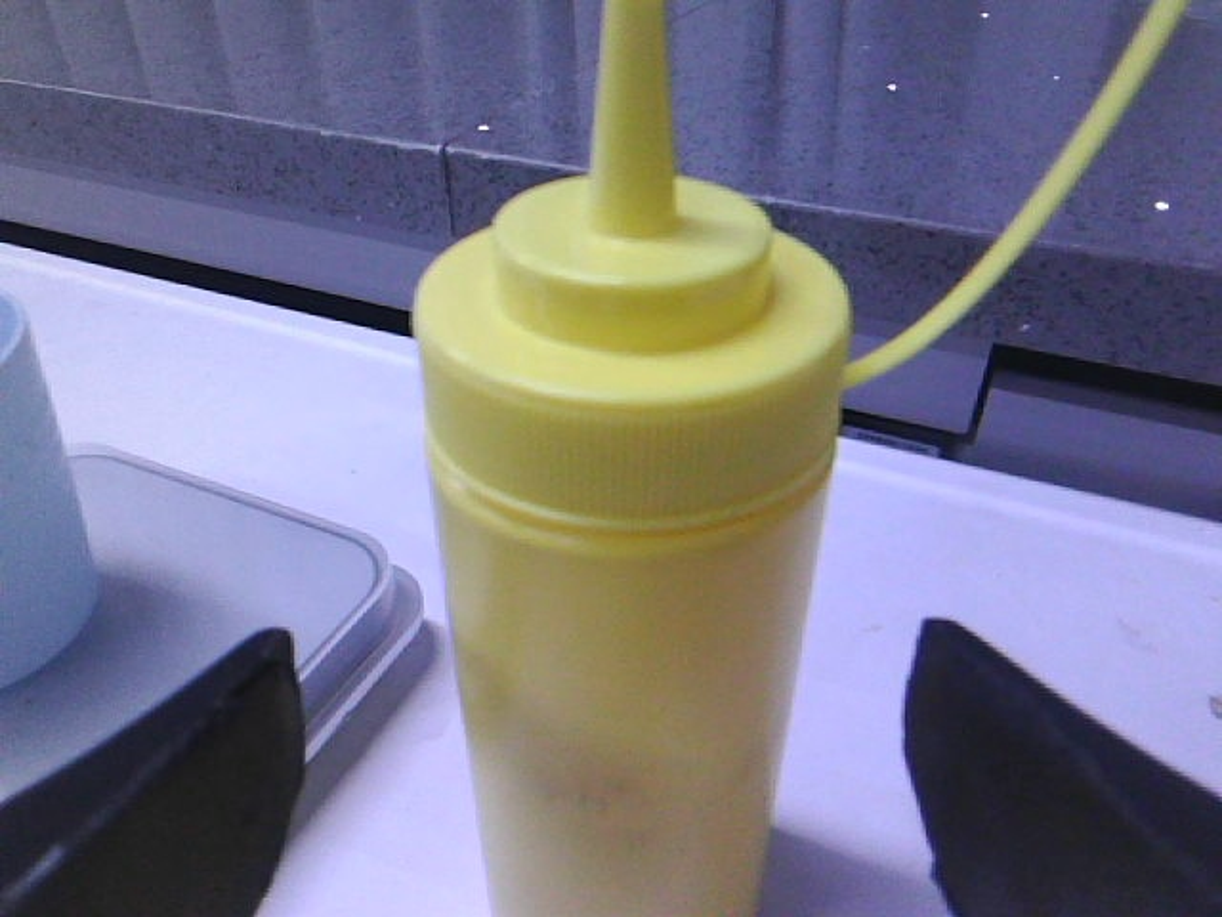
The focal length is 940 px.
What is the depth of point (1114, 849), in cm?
7.5
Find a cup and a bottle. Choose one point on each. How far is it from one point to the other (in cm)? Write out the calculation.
Cup: at (48, 577), depth ~ 23.1 cm
Bottle: at (634, 348), depth ~ 11.6 cm
Gap in the image plane ~ 14.6 cm
Depth gap = 23.1 - 11.6 = 11.5 cm
Total distance = sqrt(gap in the image plane**2 + depth gap**2) = sqrt(14.6**2 + 11.5**2) = 18.6 cm
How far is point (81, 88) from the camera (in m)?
0.450
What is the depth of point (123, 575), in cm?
26.9
